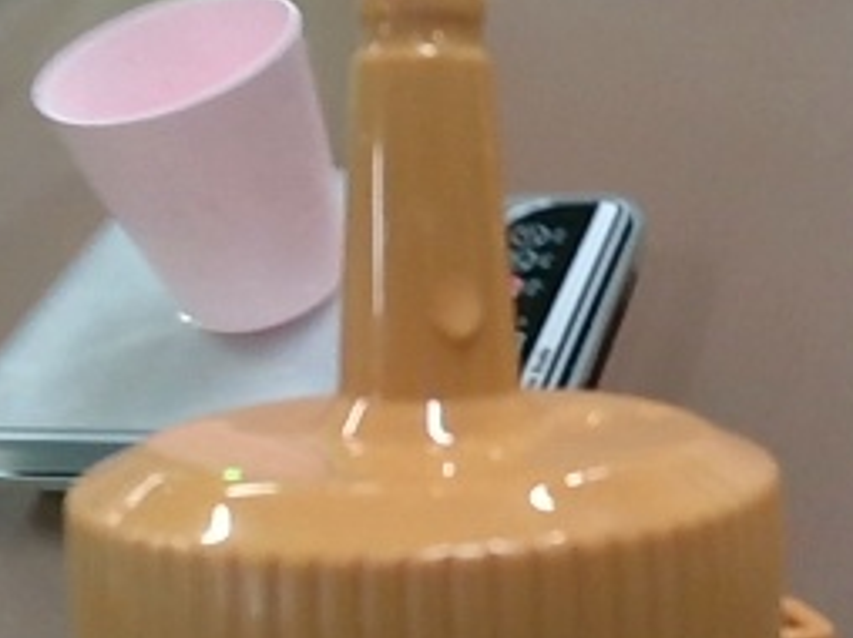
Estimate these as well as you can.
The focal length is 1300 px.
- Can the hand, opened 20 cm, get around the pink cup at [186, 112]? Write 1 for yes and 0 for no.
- 1
